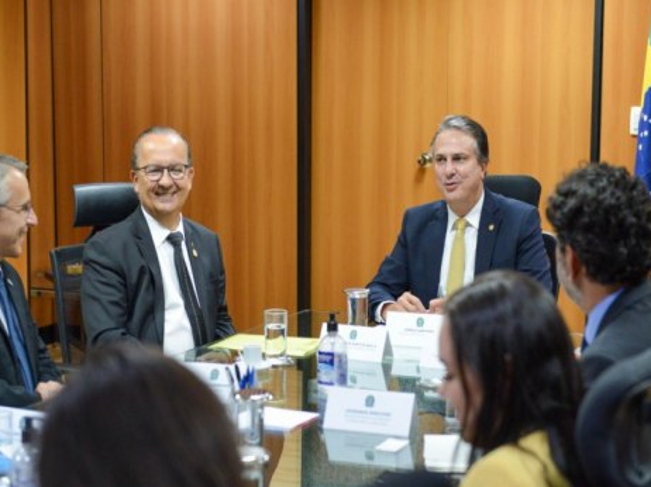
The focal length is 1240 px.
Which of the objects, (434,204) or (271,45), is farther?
(271,45)

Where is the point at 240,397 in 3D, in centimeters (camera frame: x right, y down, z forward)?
(-21, 37, 300)

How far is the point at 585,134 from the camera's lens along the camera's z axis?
6.13 m

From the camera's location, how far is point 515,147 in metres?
6.26

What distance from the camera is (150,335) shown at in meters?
3.92

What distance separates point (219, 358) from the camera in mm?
3514

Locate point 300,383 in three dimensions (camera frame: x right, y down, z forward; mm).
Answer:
(-66, 377, 3321)

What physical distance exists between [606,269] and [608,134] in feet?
12.2

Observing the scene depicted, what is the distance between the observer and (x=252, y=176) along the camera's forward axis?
680cm

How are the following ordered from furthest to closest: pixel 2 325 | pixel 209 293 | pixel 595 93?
pixel 595 93
pixel 209 293
pixel 2 325

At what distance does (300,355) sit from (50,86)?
3.98 metres

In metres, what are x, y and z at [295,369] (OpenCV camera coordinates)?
(-0.09, 0.36, 3.51)

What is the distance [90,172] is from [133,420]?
245 inches

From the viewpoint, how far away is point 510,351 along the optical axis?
178 cm

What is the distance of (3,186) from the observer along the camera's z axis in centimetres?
350

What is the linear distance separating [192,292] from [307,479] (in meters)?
1.60

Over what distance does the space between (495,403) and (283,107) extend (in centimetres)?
500

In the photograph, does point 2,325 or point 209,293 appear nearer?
point 2,325

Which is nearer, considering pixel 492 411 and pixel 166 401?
pixel 166 401

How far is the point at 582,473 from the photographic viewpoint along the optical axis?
1.74 metres

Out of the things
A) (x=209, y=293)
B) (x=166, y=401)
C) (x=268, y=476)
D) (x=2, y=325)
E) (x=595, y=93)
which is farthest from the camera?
(x=595, y=93)

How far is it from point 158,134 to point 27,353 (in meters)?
0.94

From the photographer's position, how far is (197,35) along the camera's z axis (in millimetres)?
6847
